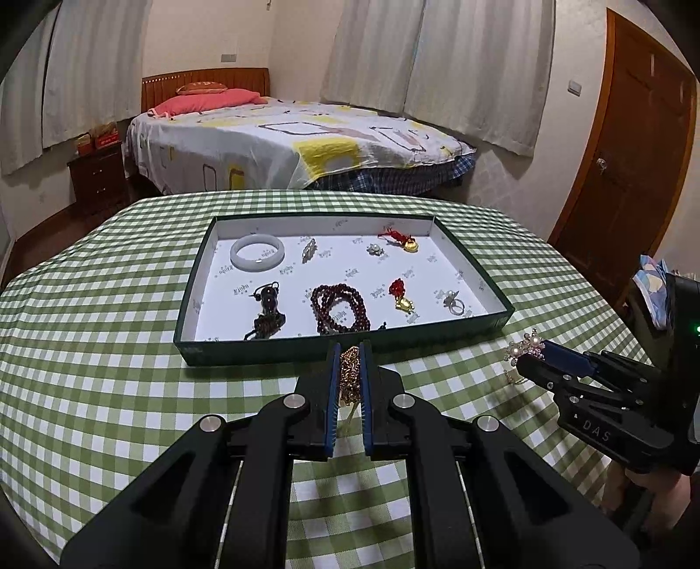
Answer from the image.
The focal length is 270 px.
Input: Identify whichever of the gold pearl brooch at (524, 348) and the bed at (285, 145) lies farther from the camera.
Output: the bed
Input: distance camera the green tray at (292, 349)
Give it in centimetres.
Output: 20.4 cm
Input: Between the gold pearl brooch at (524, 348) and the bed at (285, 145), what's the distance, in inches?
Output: 23.2 in
